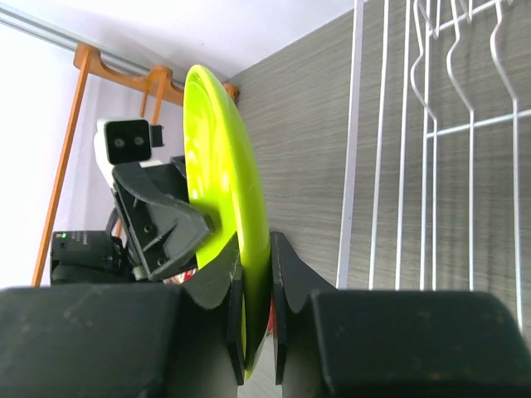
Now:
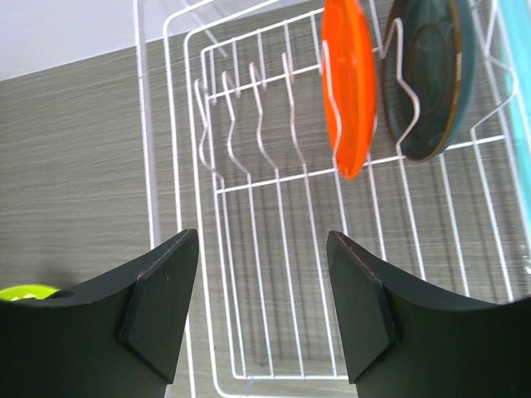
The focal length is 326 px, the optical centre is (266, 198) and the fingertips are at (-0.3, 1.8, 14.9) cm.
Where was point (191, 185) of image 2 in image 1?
[397, 136]
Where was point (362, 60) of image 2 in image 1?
out of view
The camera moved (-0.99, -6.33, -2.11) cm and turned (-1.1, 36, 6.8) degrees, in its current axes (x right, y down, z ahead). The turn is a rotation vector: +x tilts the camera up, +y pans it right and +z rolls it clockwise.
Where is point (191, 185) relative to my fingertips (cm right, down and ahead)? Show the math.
In image 1: (397, 136)
Lens distortion: small
Corrected for the turn = (397, 136) rotated by (1.1, -36, -6.8) degrees = (176, 129)
Disparity in y = 129 − 185 = -56 px
Pixels from centre = 129 − 198 = -69 px
Depth = (focal length × move down − pixels from centre × move ahead) ÷ disparity = (326 × (-6.33) − (-69) × (-2.11)) ÷ (-56) = (-2063.58 − 145.59) ÷ (-56) = -2209.17 ÷ (-56) = 39.4 cm
Right of the camera = (x − centre x) × depth ÷ focal length = (191 − 266) × 39.4 ÷ 326 = -9.1 cm
Down from the camera = (y − centre y) × depth ÷ focal length = (185 − 198) × 39.4 ÷ 326 = -1.6 cm
From the fingertips = (right, down, depth) − fingertips = (-9.1, -1.6, 39.4) − (-0.3, 1.8, 14.9) = (-8.8, -3.4, 24.5) cm
Between the fingers? no
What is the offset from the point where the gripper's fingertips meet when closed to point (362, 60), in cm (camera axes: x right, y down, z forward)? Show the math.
In image 1: out of view, so can't triangulate
Estimated depth ≈ 19.3 cm
Right of the camera = (x − centre x) × depth ÷ focal length = (362 − 266) × 19.3 ÷ 326 = 5.7 cm
Down from the camera = (y − centre y) × depth ÷ focal length = (60 − 198) × 19.3 ÷ 326 = -8.2 cm
From the fingertips = (right, down, depth) − fingertips = (5.7, -8.2, 19.3) − (-0.3, 1.8, 14.9) = (6.0, -10.0, 4.4) cm
Between the fingers? no
